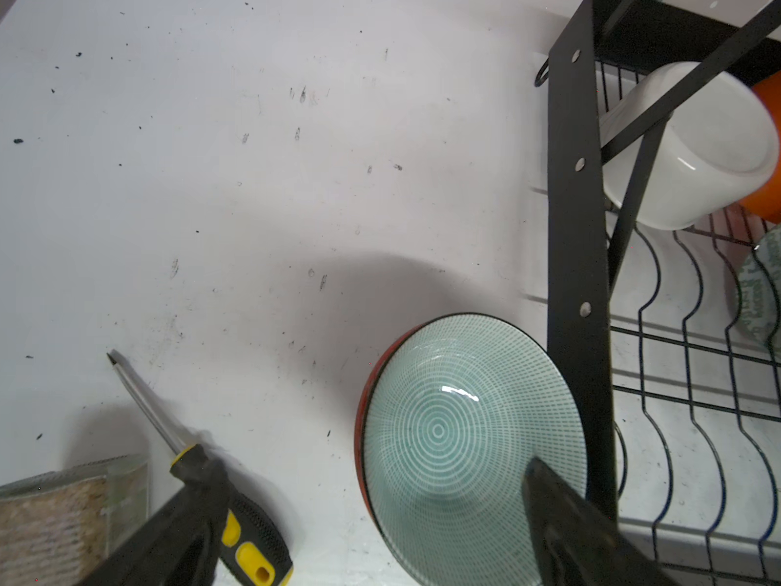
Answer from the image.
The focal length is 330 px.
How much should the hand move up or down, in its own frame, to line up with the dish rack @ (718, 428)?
104 millimetres down
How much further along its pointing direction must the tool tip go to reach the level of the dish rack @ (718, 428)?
104 millimetres
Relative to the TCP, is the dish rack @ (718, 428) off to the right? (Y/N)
Y
